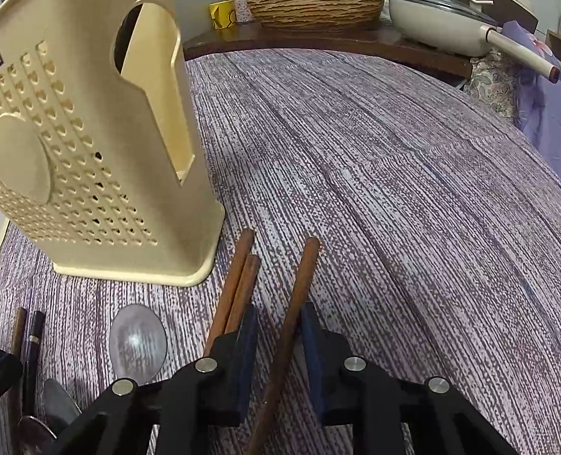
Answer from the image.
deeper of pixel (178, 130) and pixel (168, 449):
Pixel (178, 130)
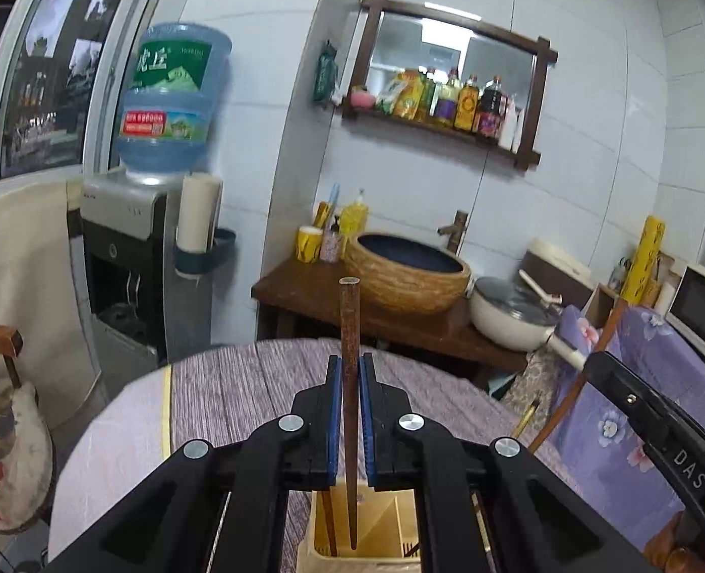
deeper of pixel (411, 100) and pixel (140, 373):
Pixel (411, 100)
